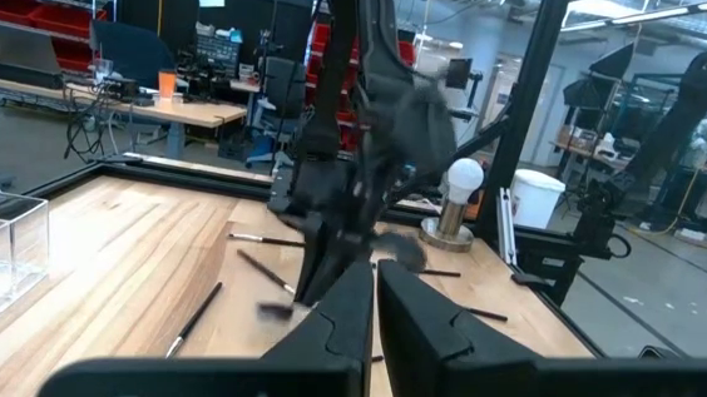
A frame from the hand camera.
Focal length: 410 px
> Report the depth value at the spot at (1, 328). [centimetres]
31.9 cm
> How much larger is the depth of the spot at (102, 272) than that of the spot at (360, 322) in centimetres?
35.6 cm
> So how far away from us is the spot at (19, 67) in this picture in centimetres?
181.4 cm
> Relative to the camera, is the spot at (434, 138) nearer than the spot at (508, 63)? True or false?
True
